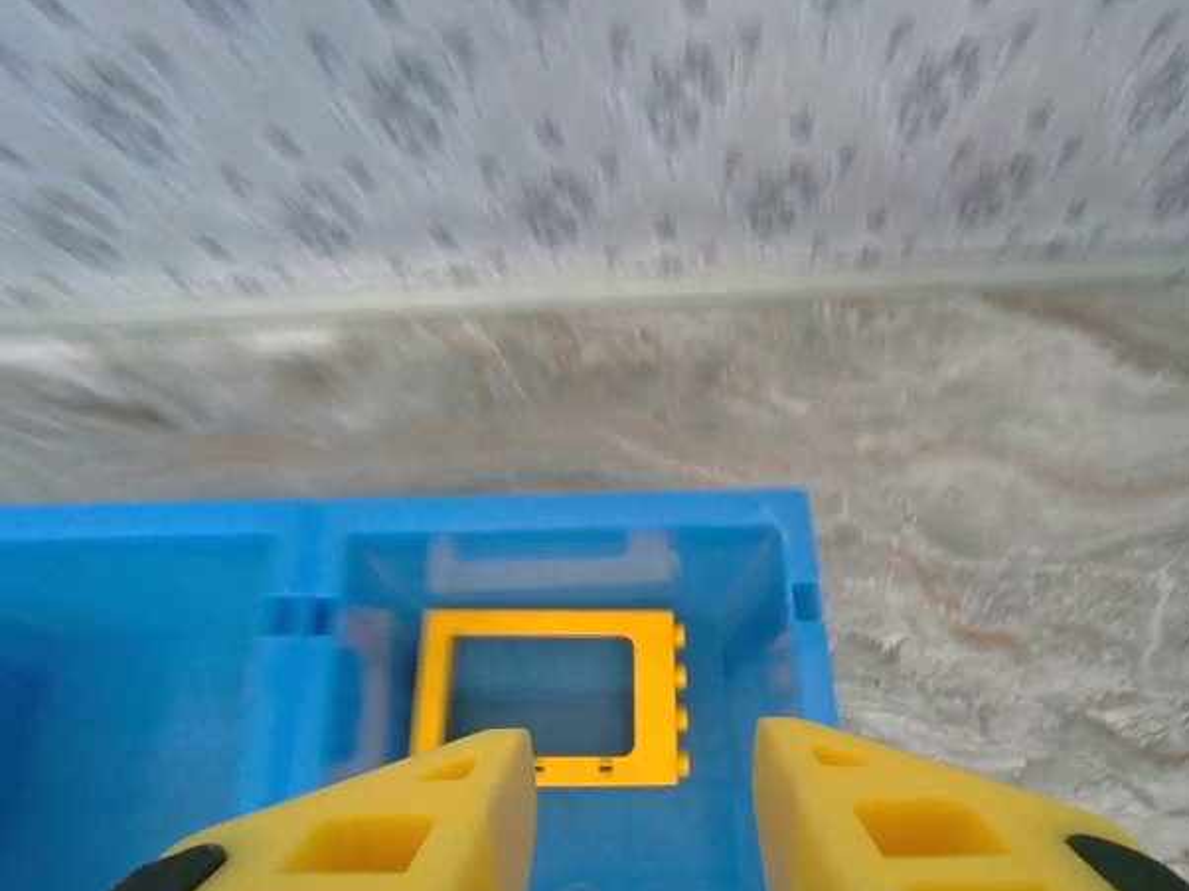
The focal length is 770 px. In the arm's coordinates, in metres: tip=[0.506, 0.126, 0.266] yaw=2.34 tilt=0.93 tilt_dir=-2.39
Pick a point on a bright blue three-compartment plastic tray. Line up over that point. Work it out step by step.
Bright blue three-compartment plastic tray: pixel (208, 658)
Spot straight below the gripper: (626, 839)
Offset right in the picture: about -0.172 m
Offset up in the picture: about 0.067 m
Picture right, in the arm's axes = (cos(yaw), sin(yaw)) = (cos(2.34), sin(2.34)) = (-0.696, 0.718)
Picture up, in the arm's axes = (-sin(yaw), cos(yaw)) = (-0.718, -0.696)
Move = offset right * picture right + offset up * picture up = -0.172 * (-0.696, 0.718) + 0.067 * (-0.718, -0.696) = (0.072, -0.170) m
New position = tip + move = (0.506, 0.126) + (0.072, -0.170) = (0.578, -0.044) m
Length of the move = sqrt(0.072^2 + (-0.170)^2) = 0.185 m
Lined up to begin with (within 0.02 m)? 0.185 >= 0.02, so no
